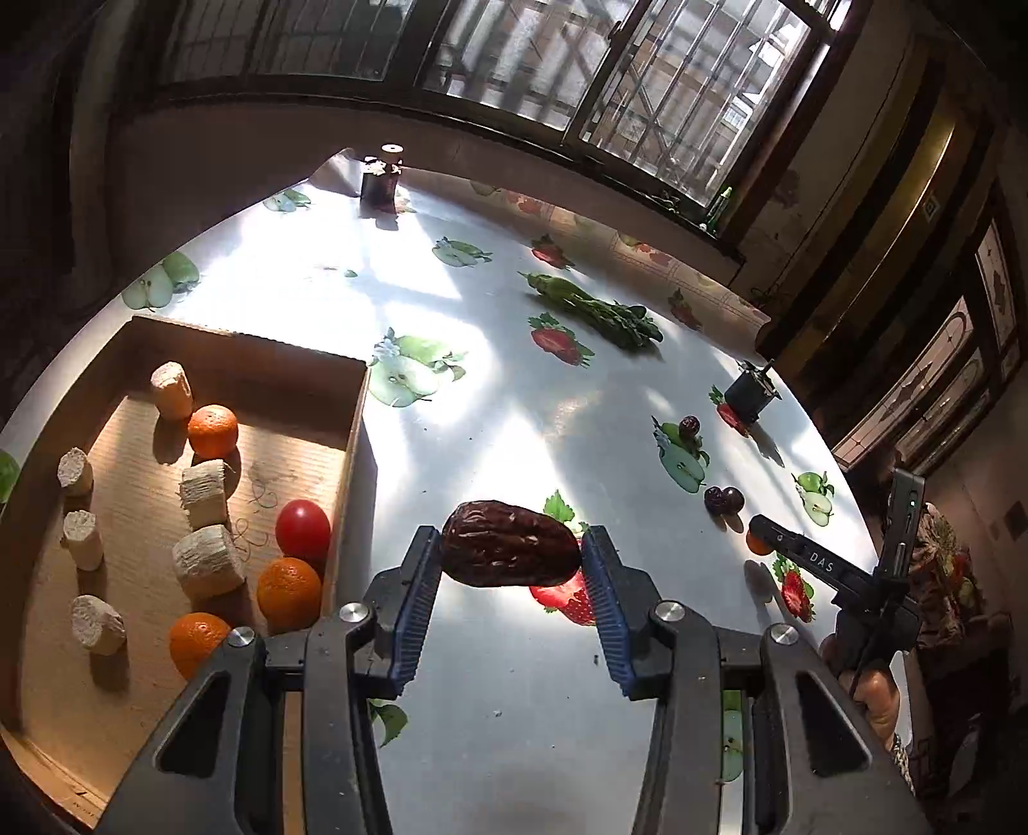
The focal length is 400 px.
Which direction, right or left, is a sideways-moving arm going if it passes over the red tomato at pixel (301, 526) before the dark red date? right
A list of the two items meant to run from left to right was accidentally written right to left. Which item heads that mistaken list, the red tomato at pixel (301, 526) or the dark red date? the dark red date
If a hook dragged the shallow cardboard tray at pixel (241, 372) horizontally until it reached the nearer side edge of the picture, would it move right or left? left
Pulling the shallow cardboard tray at pixel (241, 372) toward the side edge of the photo it's farthest from: right or left? right
